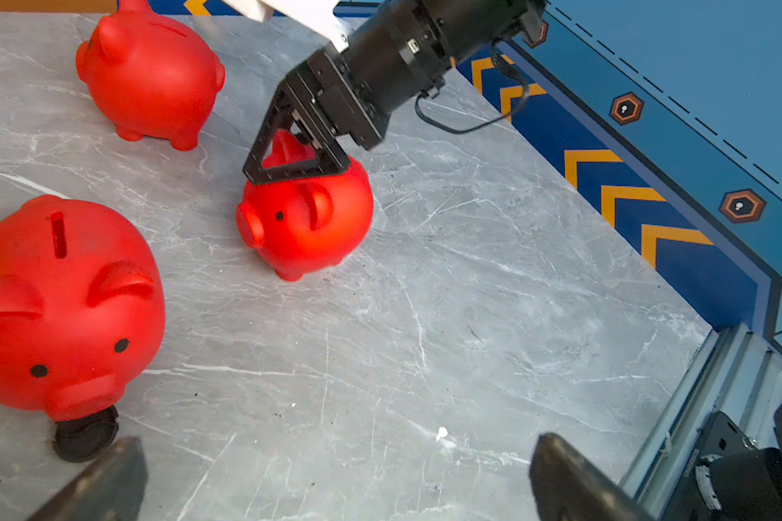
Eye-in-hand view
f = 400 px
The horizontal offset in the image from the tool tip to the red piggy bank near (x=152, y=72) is 16.2 cm to the left.
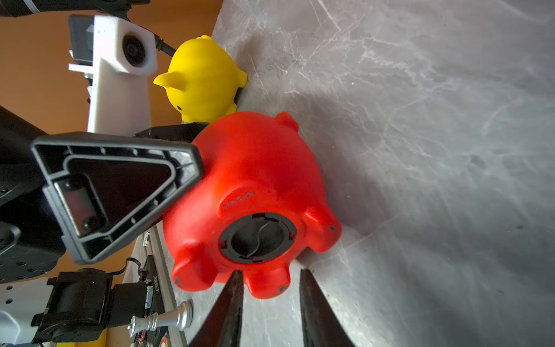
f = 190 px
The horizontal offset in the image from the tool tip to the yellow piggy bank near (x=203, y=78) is 9.5 cm to the left.
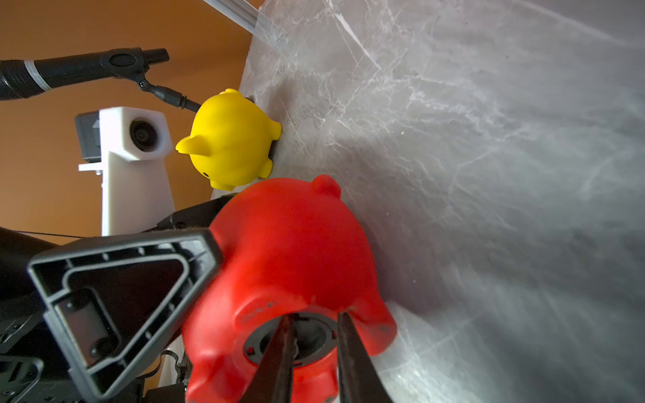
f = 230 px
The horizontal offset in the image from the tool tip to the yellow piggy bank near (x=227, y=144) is 10.5 cm to the left.
